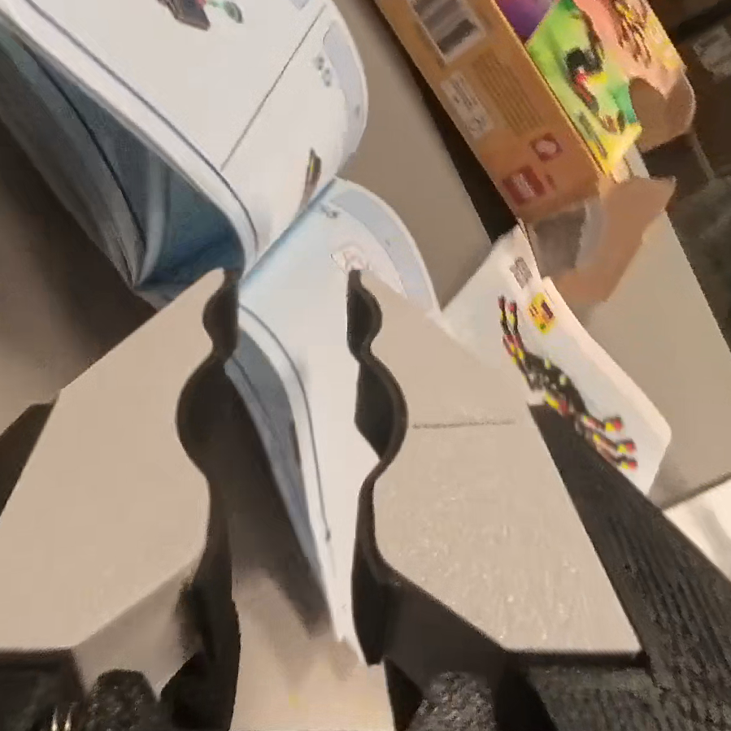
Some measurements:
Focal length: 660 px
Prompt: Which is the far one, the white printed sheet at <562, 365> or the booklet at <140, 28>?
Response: That would be the white printed sheet.

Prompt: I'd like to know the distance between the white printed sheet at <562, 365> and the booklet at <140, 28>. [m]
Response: Just about 0.230 m.

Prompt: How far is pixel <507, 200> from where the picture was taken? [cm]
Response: 30.3 cm from the camera.

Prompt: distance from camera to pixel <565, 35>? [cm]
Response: 28.1 cm from the camera.

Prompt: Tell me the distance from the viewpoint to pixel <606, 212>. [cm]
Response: About 37.2 cm from the camera.

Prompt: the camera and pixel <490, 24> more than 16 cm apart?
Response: Yes

